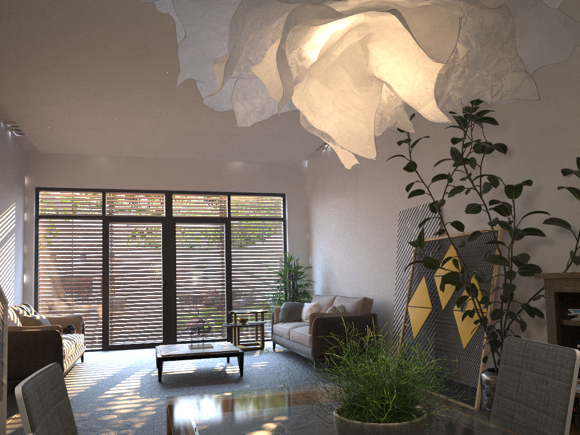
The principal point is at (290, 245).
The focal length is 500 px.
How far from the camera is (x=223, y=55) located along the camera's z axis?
1365mm

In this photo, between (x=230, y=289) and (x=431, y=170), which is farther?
(x=230, y=289)

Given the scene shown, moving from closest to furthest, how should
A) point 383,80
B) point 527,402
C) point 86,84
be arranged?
point 383,80
point 527,402
point 86,84

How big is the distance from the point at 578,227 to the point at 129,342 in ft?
24.9

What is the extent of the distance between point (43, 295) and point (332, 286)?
16.6 feet

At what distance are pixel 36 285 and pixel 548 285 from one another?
8081mm

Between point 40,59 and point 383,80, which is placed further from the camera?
point 40,59

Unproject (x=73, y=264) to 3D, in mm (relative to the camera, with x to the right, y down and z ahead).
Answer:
(-3864, 351, 8945)

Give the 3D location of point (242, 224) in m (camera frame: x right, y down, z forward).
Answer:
(-0.94, -0.40, 9.85)

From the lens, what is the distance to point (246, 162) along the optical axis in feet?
32.1

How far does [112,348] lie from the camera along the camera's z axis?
8954 mm

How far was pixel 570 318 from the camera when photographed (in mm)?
3580

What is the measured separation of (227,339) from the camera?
9.53m

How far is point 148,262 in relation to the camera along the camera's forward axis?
9302mm

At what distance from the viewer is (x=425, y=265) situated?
466cm

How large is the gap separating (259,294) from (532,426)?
8.24m

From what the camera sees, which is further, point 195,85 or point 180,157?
point 180,157

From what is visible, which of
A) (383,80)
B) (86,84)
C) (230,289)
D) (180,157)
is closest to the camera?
(383,80)

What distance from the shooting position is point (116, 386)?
5785mm

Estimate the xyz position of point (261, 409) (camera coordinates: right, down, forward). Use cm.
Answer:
(-10, 57, 175)

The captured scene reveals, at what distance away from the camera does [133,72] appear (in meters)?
5.36

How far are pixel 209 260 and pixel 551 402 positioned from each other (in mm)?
8320

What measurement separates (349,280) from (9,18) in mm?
5635
